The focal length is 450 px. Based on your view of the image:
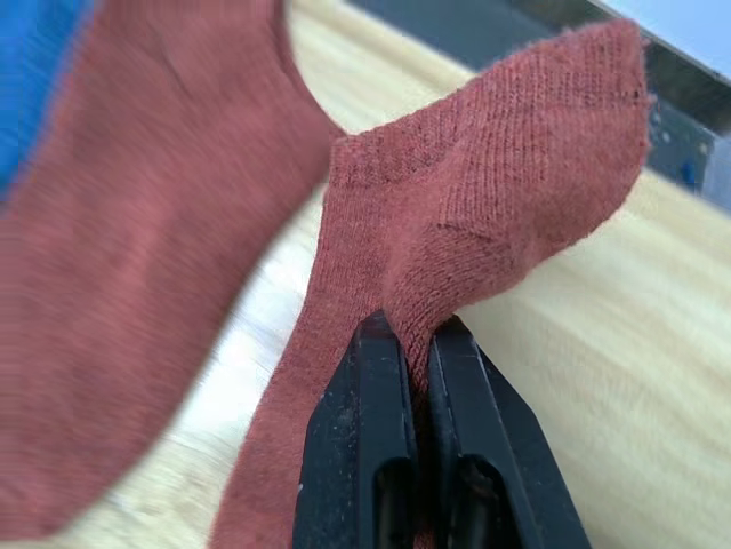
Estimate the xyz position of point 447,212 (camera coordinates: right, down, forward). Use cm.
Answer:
(1.4, -1.0, 7.5)

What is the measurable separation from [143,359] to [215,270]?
3.2 cm

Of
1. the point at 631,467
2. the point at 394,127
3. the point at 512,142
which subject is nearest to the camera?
the point at 512,142

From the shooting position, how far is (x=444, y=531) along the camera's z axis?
0.204ft

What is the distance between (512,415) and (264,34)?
14.7 cm

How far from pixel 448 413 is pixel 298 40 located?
0.475ft

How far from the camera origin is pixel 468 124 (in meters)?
0.081

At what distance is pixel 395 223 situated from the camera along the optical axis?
109 mm

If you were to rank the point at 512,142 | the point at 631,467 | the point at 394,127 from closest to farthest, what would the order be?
the point at 512,142 → the point at 394,127 → the point at 631,467

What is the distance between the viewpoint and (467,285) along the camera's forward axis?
7.5 cm

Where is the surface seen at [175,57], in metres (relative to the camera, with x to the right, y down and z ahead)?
(-0.064, -0.073, 0.150)

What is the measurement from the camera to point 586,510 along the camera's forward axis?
127mm

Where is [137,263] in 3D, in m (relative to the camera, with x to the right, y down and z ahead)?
(-0.069, -0.003, 0.134)

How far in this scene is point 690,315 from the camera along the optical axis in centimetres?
14.2

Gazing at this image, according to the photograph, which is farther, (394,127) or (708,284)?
(708,284)

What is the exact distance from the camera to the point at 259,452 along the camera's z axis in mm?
119

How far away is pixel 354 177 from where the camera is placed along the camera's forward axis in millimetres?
118

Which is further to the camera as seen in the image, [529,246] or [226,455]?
[226,455]

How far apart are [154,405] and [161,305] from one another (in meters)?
0.028

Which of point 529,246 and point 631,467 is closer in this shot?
point 529,246

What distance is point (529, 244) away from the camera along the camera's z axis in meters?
0.076

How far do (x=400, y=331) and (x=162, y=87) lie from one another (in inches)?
4.95

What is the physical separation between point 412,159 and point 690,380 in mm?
113
